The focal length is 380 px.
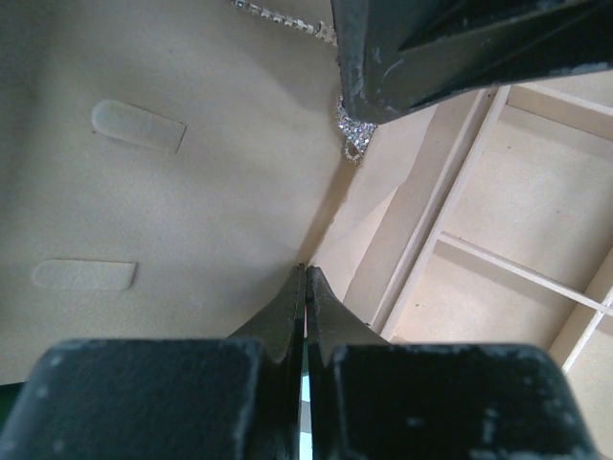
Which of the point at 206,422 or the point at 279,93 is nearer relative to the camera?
the point at 206,422

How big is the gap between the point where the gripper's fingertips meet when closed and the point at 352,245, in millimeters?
32

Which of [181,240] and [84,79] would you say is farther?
[181,240]

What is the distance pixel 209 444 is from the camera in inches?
1.07

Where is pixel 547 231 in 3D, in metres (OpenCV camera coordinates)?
(0.127, -0.001, 0.193)

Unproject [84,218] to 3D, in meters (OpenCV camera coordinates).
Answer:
(-0.058, -0.004, 0.093)

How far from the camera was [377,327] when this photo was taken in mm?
178

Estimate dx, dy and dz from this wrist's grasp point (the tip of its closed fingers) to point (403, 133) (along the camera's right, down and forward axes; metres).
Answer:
(0.042, -0.060, 0.006)

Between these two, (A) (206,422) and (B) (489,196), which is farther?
(B) (489,196)

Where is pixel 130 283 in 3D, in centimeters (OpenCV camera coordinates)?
(-5.3, 1.5, 10.8)

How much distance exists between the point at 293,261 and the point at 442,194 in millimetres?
78

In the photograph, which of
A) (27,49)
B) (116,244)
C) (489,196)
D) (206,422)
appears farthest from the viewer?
(489,196)

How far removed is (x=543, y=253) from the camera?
0.193 meters

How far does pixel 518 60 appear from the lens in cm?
6.6

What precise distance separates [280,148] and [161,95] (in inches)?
1.66

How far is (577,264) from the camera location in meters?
0.187

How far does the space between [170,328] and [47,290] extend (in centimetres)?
3.9

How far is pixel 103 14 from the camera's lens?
0.262ft

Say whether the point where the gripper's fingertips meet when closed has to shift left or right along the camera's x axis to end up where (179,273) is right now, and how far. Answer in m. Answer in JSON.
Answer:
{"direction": "left", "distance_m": 0.040}

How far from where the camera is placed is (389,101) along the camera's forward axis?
0.081 m

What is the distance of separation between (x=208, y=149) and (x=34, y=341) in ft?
0.229

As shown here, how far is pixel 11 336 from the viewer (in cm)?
9.2

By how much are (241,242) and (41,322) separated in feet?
0.202

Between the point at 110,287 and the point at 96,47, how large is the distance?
0.207ft

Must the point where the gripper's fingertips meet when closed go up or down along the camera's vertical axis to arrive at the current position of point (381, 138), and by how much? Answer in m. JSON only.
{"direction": "up", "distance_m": 0.056}

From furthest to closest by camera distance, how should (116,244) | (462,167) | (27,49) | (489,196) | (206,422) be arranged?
1. (489,196)
2. (462,167)
3. (116,244)
4. (27,49)
5. (206,422)

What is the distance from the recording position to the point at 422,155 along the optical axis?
17.0 cm
